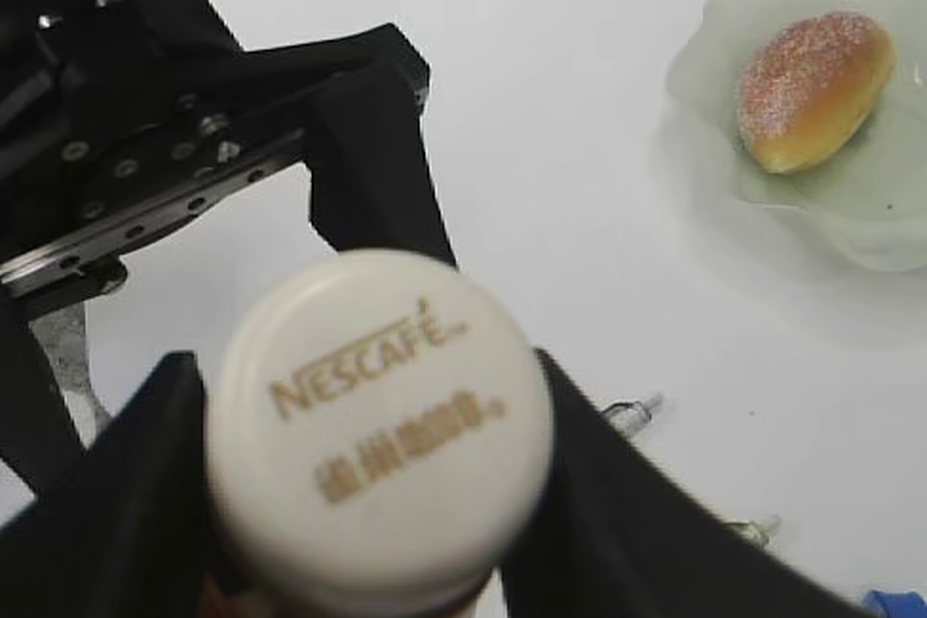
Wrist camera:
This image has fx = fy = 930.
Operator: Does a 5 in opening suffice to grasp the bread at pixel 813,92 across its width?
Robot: Yes.
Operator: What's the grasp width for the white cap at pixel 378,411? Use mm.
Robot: 32 mm.
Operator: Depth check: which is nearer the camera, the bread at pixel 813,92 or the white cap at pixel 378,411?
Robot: The white cap.
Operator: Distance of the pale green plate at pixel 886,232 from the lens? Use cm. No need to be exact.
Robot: 52 cm.
